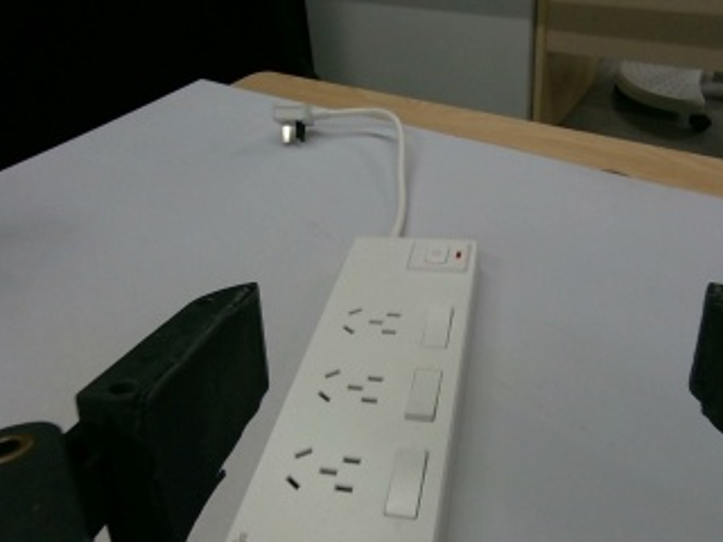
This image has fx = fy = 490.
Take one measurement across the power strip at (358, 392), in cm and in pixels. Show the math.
True size ~ 8.4 cm
Edges: (293, 382), (456, 407)
Size in the image = sqrt((456 - 293)**2 + (407 - 382)**2) = 165 px
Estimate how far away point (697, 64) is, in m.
1.271
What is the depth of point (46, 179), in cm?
49.1
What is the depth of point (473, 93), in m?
1.629
